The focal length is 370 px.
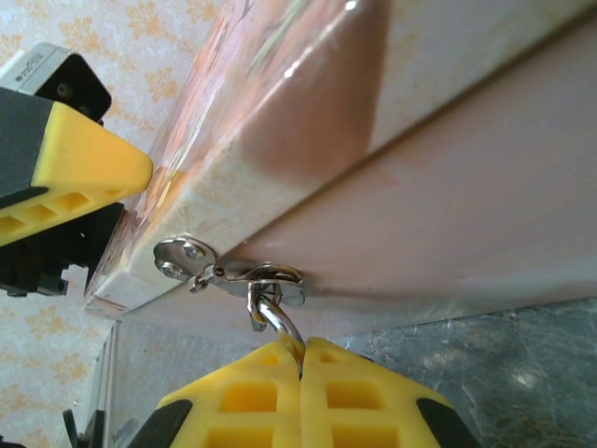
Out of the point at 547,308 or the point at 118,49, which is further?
the point at 118,49

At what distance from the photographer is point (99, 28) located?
0.538 meters

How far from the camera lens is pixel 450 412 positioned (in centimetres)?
6.0

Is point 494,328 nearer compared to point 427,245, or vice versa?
point 427,245

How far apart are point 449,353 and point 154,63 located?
62.1cm

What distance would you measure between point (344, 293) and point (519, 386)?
0.152 ft

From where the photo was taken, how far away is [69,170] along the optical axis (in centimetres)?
12.5

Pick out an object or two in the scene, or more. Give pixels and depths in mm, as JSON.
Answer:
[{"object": "small metal clasp", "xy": [270, 275], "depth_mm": 89}, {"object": "padlock", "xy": [272, 317], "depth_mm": 89}]

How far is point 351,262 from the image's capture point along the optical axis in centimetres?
8.3

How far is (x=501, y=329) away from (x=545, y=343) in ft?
0.035

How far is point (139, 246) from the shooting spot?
0.087 meters

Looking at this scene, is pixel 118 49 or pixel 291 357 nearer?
pixel 291 357

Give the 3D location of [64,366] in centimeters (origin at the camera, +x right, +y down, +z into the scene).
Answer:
(-40.1, 24.5, 60.9)

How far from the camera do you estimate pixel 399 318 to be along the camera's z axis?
0.370 ft

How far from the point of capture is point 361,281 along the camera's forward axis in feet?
0.300

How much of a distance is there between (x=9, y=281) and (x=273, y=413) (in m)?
0.167

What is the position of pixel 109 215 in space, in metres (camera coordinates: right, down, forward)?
(-0.122, -0.004, 0.229)

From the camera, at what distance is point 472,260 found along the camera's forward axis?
0.075 metres
